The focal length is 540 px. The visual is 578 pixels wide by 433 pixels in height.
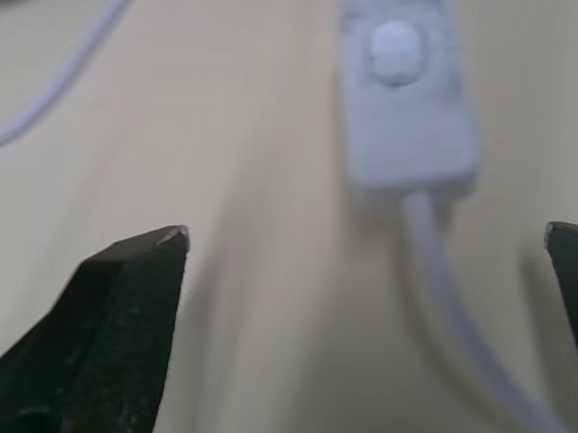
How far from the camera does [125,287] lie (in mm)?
75

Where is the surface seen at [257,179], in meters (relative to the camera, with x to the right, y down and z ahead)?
(-0.008, -0.010, 0.148)

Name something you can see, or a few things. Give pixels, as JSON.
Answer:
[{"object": "cord", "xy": [474, 342]}]

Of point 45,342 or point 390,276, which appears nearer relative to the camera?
point 45,342

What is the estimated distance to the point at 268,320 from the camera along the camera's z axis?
13.0cm

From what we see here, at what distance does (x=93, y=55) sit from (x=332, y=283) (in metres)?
0.127

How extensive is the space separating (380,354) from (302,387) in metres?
0.019

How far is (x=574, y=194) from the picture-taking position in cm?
12.1

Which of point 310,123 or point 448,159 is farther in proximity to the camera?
point 310,123

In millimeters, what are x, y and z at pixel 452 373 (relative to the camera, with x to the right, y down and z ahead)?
(34, 33, 111)

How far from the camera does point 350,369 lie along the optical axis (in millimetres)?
119

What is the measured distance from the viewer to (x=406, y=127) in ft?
0.342

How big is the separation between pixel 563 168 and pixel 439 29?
0.046 meters

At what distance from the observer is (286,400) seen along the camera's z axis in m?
0.120

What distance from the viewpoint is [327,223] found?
136 mm

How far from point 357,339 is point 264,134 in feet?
0.212

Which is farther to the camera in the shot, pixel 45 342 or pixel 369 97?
pixel 369 97

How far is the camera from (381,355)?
118mm
